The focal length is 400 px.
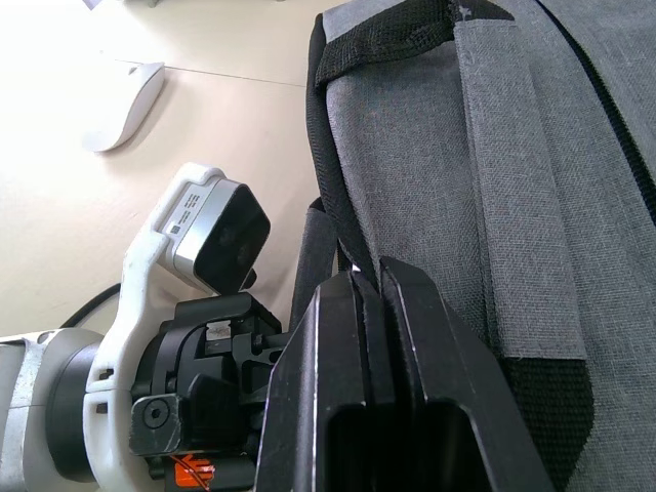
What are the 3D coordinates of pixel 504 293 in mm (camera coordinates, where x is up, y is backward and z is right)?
(-11, -87, 38)

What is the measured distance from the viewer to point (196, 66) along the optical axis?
1.279ft

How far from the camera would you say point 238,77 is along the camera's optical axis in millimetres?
361

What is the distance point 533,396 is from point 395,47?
106 millimetres

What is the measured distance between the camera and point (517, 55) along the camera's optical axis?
11.8 centimetres

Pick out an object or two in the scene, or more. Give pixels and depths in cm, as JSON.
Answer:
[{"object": "black strap handle", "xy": [383, 42], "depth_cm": 12.9}]

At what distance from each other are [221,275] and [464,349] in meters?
0.108

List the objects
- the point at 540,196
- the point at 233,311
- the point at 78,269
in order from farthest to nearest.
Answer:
the point at 78,269 > the point at 233,311 > the point at 540,196

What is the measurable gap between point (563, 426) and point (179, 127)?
1.134 feet

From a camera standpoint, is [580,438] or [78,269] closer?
[580,438]

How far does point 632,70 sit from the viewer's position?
13.3cm

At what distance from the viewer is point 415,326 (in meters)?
0.066

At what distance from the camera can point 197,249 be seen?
14.0cm

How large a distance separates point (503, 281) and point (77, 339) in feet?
0.482

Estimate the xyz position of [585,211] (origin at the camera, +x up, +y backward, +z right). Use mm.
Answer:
(8, -108, 70)

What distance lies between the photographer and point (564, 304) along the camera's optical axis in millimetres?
85

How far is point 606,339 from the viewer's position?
94 mm

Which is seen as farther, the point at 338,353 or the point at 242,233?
the point at 242,233
